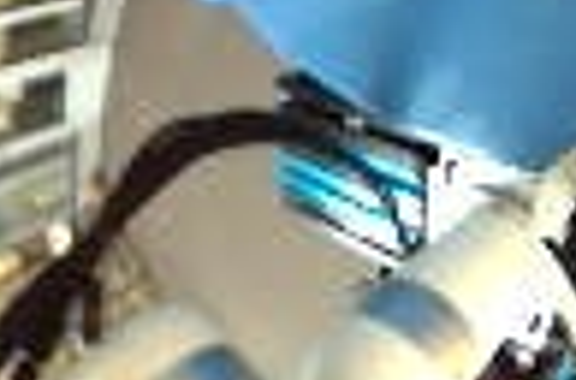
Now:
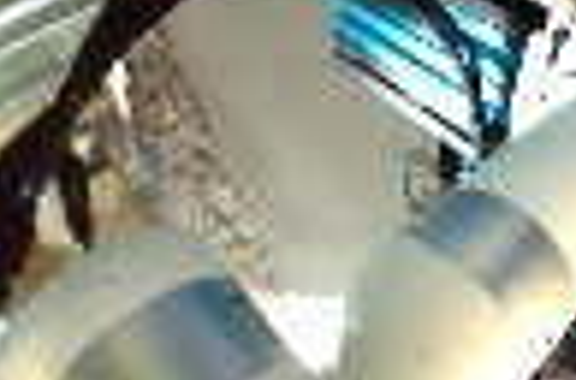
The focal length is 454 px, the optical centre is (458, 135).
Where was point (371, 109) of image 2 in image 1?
[321, 258]
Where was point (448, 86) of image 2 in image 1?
[375, 215]
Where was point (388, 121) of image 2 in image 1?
[335, 257]
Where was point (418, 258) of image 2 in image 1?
[363, 326]
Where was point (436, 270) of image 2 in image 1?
[376, 334]
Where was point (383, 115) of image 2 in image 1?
[330, 253]
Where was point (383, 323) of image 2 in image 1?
[341, 374]
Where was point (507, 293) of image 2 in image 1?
[432, 347]
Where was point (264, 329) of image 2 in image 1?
out of view
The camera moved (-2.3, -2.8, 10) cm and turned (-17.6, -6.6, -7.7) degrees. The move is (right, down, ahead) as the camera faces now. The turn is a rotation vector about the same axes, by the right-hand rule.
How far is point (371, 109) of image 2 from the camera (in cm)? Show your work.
In image 1: (321, 258)
Lens distortion: small
Corrected for the turn = (321, 258) rotated by (17.6, 6.6, 7.7) degrees = (374, 100)
Disparity in y = 100 - 109 = -9 px, too small to triangulate
Depth by eye: about 191.8 cm
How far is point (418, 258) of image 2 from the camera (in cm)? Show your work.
In image 1: (363, 326)
Lens distortion: too large to triangulate
Depth by eye: about 19.0 cm
